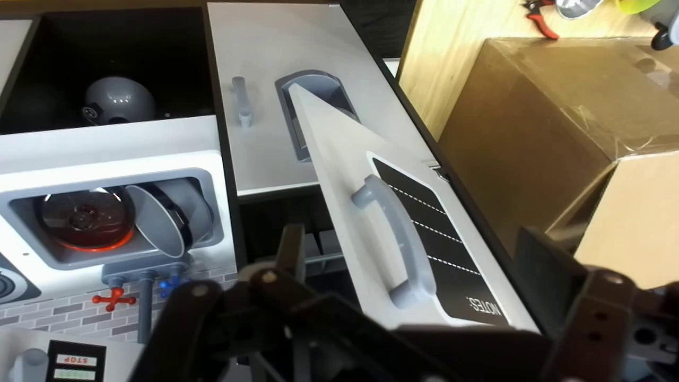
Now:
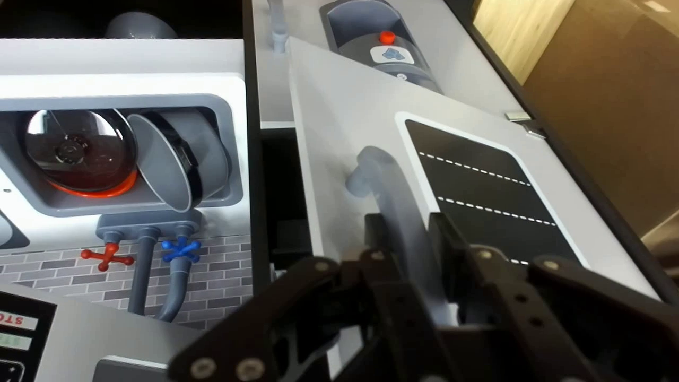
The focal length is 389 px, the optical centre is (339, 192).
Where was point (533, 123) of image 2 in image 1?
[442, 169]
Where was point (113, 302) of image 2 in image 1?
[121, 336]
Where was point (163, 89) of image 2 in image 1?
[156, 168]
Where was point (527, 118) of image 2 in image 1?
[438, 165]
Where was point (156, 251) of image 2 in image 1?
[154, 289]
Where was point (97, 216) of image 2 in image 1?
[101, 266]
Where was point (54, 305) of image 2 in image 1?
[104, 347]
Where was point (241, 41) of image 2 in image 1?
[214, 118]
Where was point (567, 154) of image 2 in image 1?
[464, 193]
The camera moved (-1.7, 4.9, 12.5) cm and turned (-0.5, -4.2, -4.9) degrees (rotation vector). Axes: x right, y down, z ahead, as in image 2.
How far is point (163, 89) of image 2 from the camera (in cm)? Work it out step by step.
Match in image 1: (156, 168)
Lens distortion: small
With the camera's turn undone = (156, 168) rotated by (0.5, 4.2, 4.9) degrees = (192, 151)
Parallax in y = 151 - 89 = 62 px
Pixels from centre = 151 - 192 = -41 px
Depth = (focal length * move down - pixels from centre * move ahead) / parallax = (389 * 4.9 - (-41) * 12.5) / 62 = (1906.1 - (-512.5)) / 62 = 2418.6 / 62 = 39.0 cm
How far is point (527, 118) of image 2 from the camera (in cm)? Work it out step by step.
Match in image 1: (438, 165)
Lens distortion: small
With the camera's turn undone = (438, 165) rotated by (0.5, 4.2, 4.9) degrees = (471, 171)
Parallax in x = 471 - 527 = -56 px
Pixels from centre = 471 - 339 = 132 px
Depth = (focal length * move right - pixels from centre * move ahead) / parallax = (389 * (-1.7) - 132 * 12.5) / (-56) = (-661.3 - 1650) / (-56) = -2311.3 / (-56) = 41.3 cm
